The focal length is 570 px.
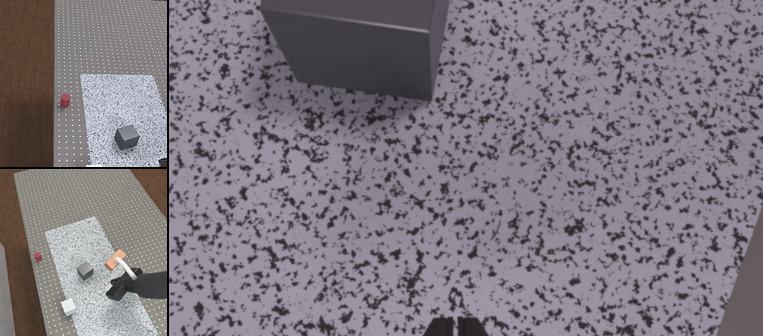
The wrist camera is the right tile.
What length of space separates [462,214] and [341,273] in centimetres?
4.6

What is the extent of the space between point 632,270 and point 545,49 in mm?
87

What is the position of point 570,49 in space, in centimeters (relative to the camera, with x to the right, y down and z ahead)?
(4.0, -4.5, 22.0)

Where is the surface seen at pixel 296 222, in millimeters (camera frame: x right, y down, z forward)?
(-58, 19, 194)

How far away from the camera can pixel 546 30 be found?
222mm

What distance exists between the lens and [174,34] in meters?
0.215

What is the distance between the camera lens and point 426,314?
186 mm

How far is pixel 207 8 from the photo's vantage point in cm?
21.9

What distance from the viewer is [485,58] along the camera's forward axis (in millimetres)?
217

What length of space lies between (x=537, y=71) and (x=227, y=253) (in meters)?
0.128

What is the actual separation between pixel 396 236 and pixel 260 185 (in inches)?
2.02

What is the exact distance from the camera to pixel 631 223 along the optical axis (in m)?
0.199

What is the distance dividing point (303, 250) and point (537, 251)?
0.079m

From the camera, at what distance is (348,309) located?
186 millimetres

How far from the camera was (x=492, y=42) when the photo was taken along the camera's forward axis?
21.9cm

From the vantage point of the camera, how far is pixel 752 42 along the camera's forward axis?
224mm

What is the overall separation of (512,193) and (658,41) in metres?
0.083

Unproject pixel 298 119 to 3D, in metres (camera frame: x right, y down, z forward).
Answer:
(-0.061, -0.018, 0.207)
